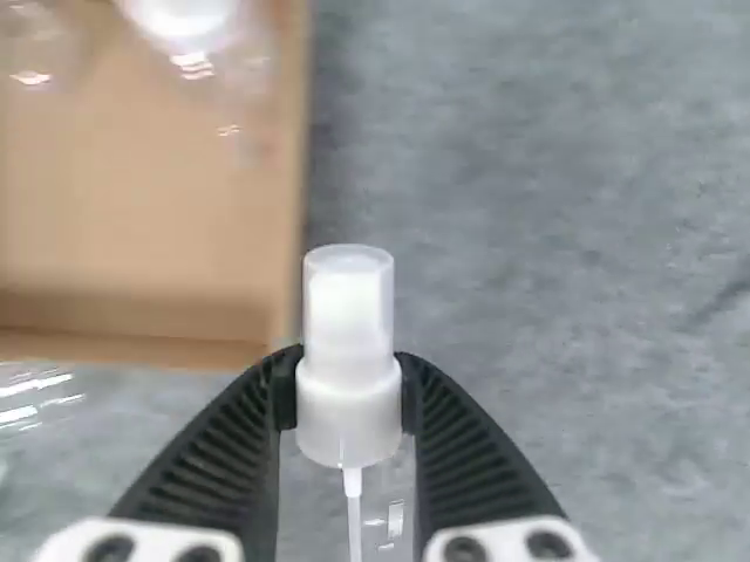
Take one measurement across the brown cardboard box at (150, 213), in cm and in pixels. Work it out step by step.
True size ≈ 13.8 cm
Opposite edges: (148, 362), (154, 54)
Size in pixels = sqrt((154 - 148)^2 + (362 - 54)^2) = 308 px
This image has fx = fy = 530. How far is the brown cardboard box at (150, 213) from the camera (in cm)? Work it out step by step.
Distance from the camera = focal length * true size / size in pixels = 530 * 13.8 / 308 = 23.7 cm
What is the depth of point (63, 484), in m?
0.250
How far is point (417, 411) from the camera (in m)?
0.112
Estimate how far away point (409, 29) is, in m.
0.251
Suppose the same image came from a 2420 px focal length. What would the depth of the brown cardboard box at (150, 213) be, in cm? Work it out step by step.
Distance from the camera = focal length * true size / size in pixels = 2420 * 13.8 / 308 = 108.4 cm
